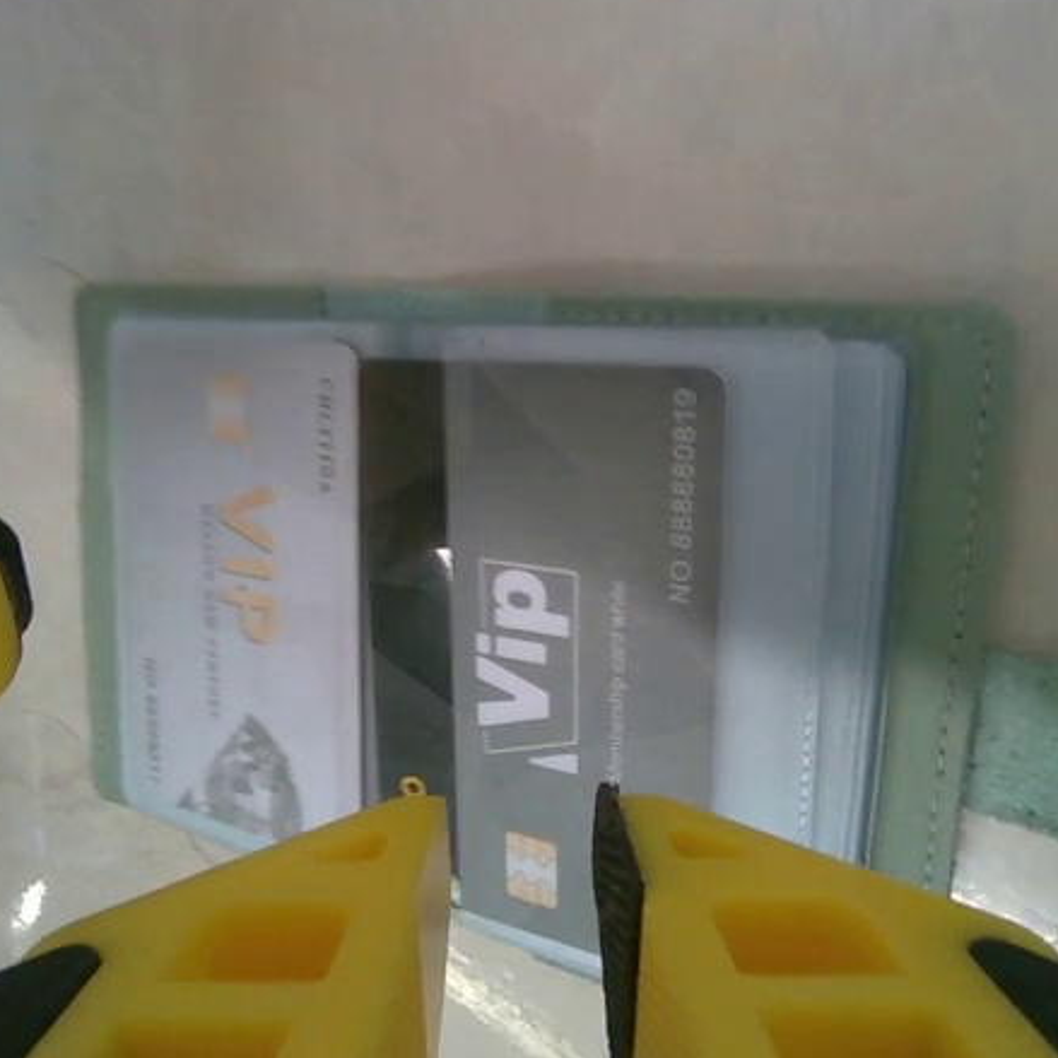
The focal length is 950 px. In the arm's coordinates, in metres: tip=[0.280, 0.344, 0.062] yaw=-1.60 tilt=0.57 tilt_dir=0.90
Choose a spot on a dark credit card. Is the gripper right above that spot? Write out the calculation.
Dark credit card: pixel (584, 471)
Spot straight below the gripper: (660, 713)
Gap right in the picture ≈ -0.010 m
Gap up in the picture ≈ 0.033 m
Picture right, in the arm's axes = (cos(yaw), sin(yaw)) = (cos(-1.60), sin(-1.60)) = (-0.029, -1.000)
Picture up, in the arm's axes = (-sin(yaw), cos(yaw)) = (1.000, -0.029)
Move = gap right * picture right + gap up * picture up = -0.010 * (-0.029, -1.000) + 0.033 * (1.000, -0.029) = (0.033, 0.009) m
Goal = tip + move = (0.280, 0.344) + (0.033, 0.009) = (0.313, 0.353) m
Length of the move = sqrt(0.033^2 + 0.009^2) = 0.034 m
Lined up (within 0.02 m)? 0.034 >= 0.02, so no
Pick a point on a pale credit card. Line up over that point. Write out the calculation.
Pale credit card: pixel (230, 418)
Spot straight below the gripper: (660, 713)
Gap right in the picture ≈ -0.074 m
Gap up in the picture ≈ 0.039 m
Picture right, in the arm's axes = (cos(yaw), sin(yaw)) = (cos(-1.60), sin(-1.60)) = (-0.029, -1.000)
Picture up, in the arm's axes = (-sin(yaw), cos(yaw)) = (1.000, -0.029)
Move = gap right * picture right + gap up * picture up = -0.074 * (-0.029, -1.000) + 0.039 * (1.000, -0.029) = (0.041, 0.073) m
Goal = tip + move = (0.280, 0.344) + (0.041, 0.073) = (0.321, 0.417) m
Length of the move = sqrt(0.041^2 + 0.073^2) = 0.084 m
Lined up before moving (within 0.02 m)? 0.084 >= 0.02, so no
